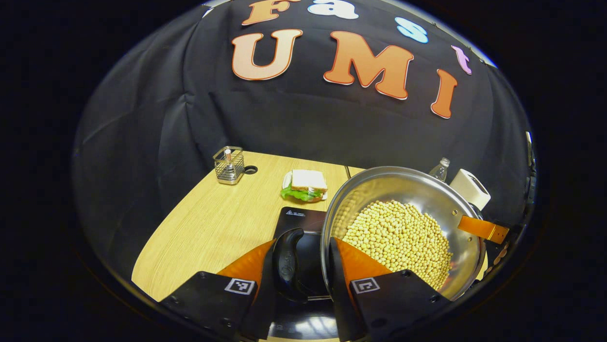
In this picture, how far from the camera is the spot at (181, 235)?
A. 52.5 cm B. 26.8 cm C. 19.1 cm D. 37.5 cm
B.
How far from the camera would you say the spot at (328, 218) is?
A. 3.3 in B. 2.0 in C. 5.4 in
C.
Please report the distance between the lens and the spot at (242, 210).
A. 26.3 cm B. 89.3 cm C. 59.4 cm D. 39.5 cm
D.
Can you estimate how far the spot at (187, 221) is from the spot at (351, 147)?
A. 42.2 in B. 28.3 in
B.
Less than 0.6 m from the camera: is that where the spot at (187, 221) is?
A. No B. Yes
B.
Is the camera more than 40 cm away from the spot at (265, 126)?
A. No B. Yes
B.
